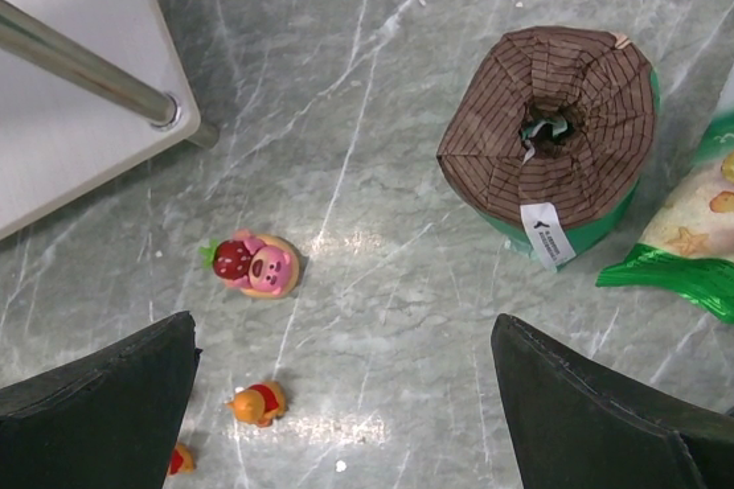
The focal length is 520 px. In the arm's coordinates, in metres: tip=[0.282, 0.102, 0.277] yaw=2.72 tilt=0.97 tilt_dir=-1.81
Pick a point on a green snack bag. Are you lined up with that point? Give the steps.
Green snack bag: at (705, 249)
Spot straight below the gripper: (446, 309)
Gap right in the picture ≈ 0.159 m
Gap up in the picture ≈ 0.037 m
Picture right, in the arm's axes = (cos(yaw), sin(yaw)) = (cos(2.72), sin(2.72)) = (-0.912, 0.409)
Picture up, in the arm's axes = (-sin(yaw), cos(yaw)) = (-0.409, -0.912)
Move = gap right × picture right + gap up × picture up = 0.159 × (-0.912, 0.409) + 0.037 × (-0.409, -0.912) = (-0.160, 0.031) m
Target = tip + move = (0.282, 0.102) + (-0.160, 0.031) = (0.122, 0.133) m
Length of the move = √((-0.160)² + 0.031²) = 0.163 m
Lined up (within 0.02 m)? 0.163 ≥ 0.02, so no
